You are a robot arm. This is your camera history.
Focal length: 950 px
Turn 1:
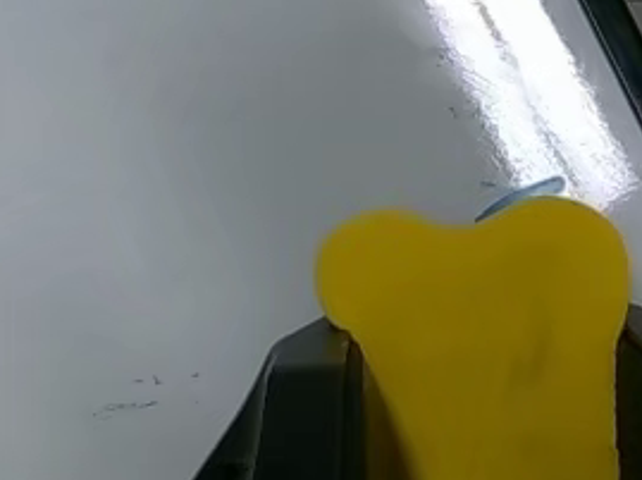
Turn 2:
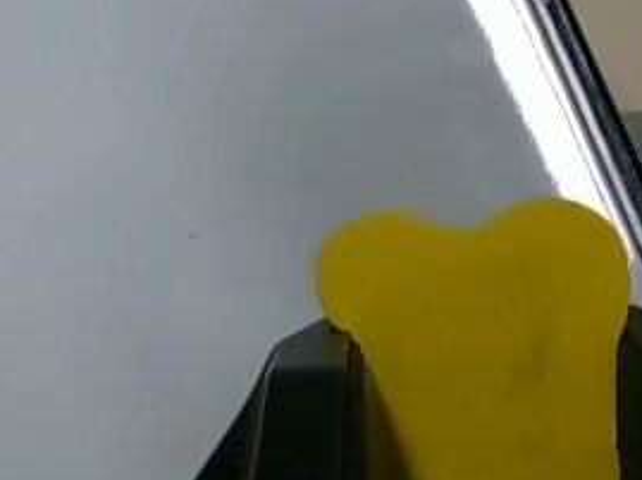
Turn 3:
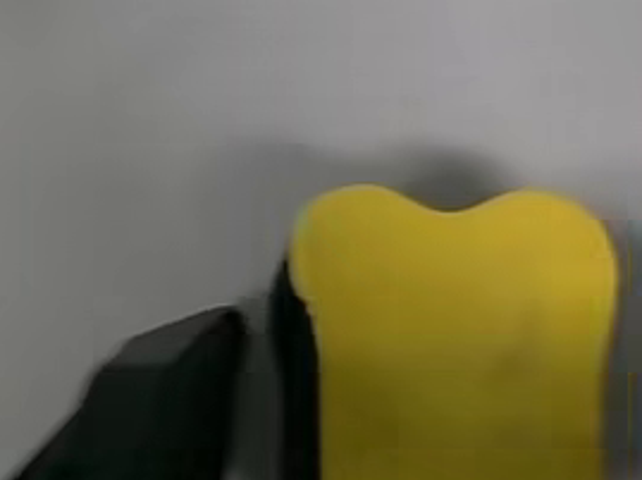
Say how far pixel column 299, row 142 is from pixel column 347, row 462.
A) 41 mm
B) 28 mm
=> A) 41 mm
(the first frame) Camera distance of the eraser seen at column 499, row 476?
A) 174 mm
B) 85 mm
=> B) 85 mm
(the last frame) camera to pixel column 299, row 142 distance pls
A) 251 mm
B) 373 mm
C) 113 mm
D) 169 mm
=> C) 113 mm
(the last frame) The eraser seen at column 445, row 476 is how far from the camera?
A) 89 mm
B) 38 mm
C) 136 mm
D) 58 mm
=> A) 89 mm
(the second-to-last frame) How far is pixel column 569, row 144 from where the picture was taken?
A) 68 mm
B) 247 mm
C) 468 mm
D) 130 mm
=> D) 130 mm
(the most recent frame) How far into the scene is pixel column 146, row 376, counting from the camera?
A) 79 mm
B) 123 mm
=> A) 79 mm
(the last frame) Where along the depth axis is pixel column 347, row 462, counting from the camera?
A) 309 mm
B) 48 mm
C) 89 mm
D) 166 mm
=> C) 89 mm
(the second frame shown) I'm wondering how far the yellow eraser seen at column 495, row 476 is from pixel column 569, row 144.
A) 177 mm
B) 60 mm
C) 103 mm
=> B) 60 mm
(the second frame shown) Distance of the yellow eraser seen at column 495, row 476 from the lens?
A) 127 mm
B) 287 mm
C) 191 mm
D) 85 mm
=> D) 85 mm
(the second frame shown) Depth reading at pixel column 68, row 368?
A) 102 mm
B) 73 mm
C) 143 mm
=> C) 143 mm
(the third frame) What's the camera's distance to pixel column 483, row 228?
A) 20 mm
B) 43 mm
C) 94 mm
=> C) 94 mm
